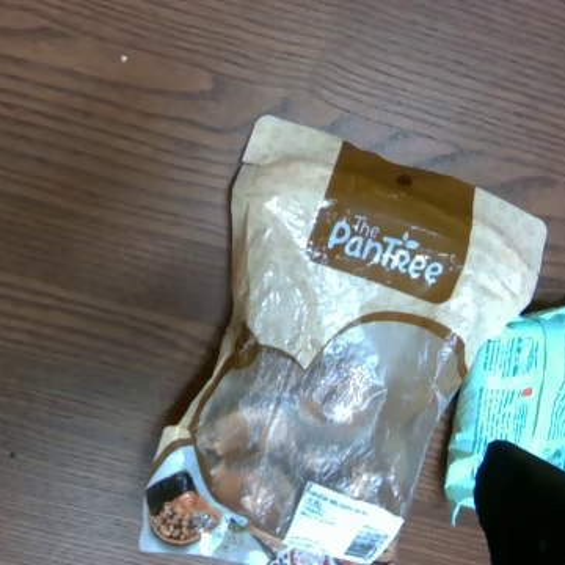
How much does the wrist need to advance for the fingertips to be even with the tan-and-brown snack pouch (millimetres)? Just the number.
143
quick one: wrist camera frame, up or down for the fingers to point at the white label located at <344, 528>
down
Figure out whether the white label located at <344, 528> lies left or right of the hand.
right
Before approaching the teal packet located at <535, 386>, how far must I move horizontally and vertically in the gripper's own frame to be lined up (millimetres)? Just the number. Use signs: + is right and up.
[156, -86]
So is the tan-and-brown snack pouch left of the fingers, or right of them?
right
